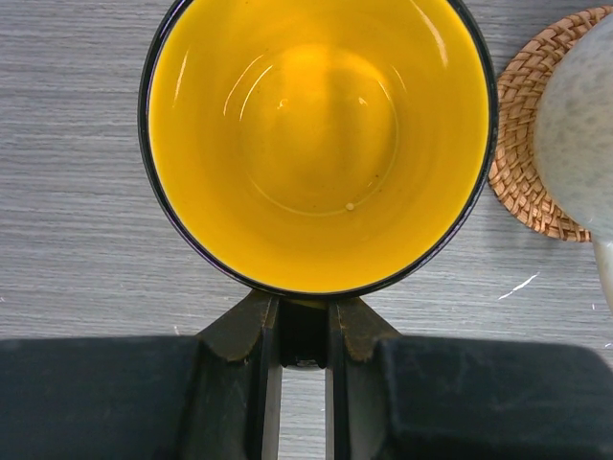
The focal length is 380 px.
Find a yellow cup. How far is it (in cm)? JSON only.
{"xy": [318, 133], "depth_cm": 15.0}
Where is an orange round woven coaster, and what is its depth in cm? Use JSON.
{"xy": [515, 184], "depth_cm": 18.0}
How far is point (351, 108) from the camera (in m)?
0.15
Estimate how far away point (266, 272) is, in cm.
10.6
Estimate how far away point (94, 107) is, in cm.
18.5
